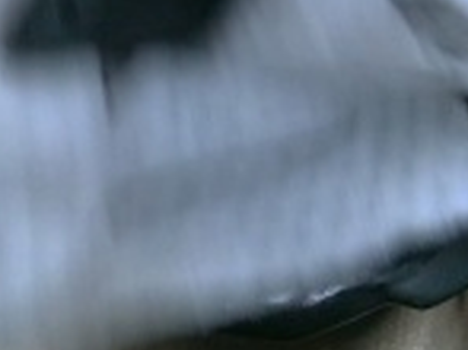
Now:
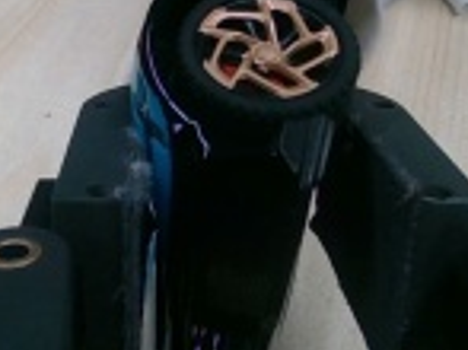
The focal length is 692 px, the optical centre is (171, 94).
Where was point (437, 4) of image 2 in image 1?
out of view
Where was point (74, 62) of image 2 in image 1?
out of view
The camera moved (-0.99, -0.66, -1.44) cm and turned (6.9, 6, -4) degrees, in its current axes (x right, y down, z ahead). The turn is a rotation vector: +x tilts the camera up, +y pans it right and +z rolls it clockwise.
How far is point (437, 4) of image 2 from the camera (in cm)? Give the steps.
Match in image 1: out of view, so can't triangulate
Depth ≈ 17.6 cm
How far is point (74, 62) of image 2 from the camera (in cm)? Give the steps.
Match in image 1: out of view, so can't triangulate
Depth ≈ 17.0 cm
